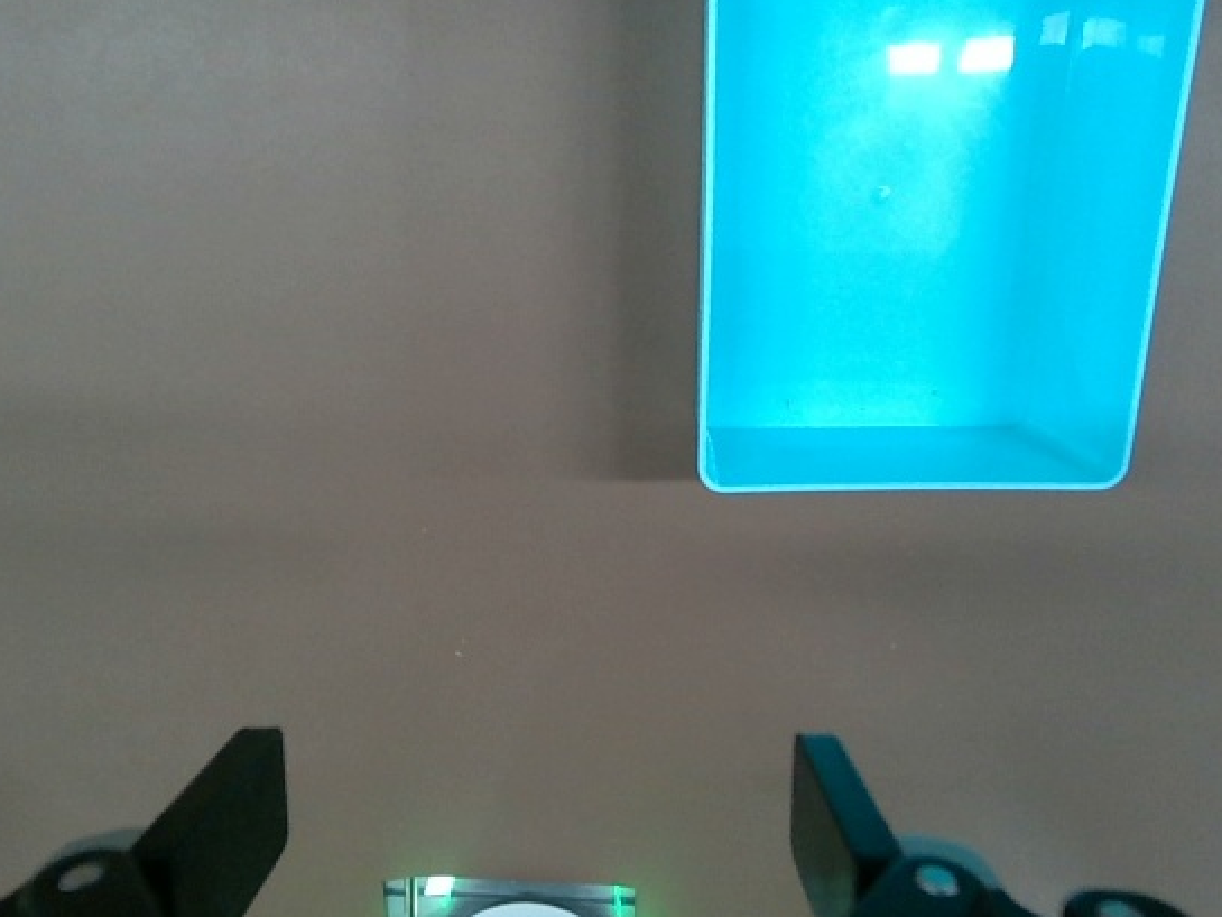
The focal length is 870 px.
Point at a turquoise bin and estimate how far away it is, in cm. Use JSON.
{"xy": [949, 77], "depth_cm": 52.2}
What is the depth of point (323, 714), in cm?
63.3
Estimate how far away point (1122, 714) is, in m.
0.641
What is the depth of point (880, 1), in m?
0.509
